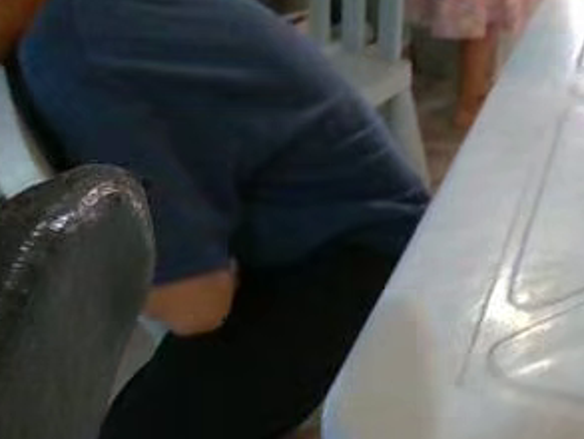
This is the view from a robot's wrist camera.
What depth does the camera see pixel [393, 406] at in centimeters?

18.4

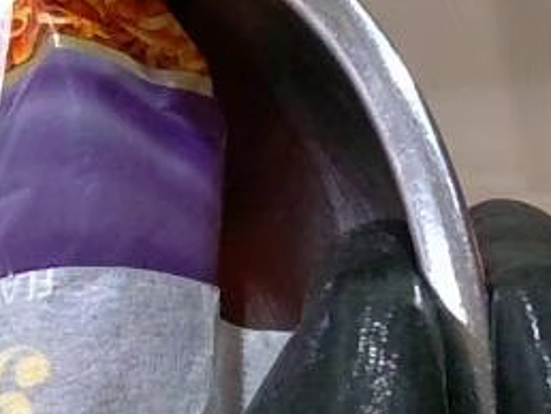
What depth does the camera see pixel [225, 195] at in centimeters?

13.8

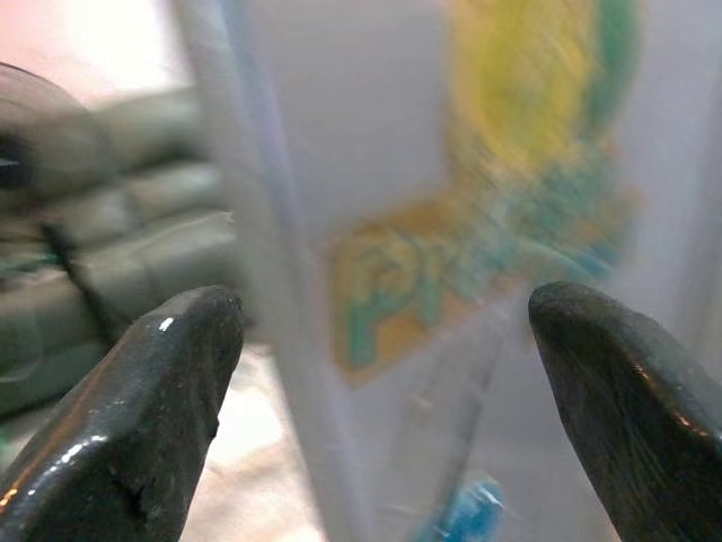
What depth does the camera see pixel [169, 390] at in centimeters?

6.5

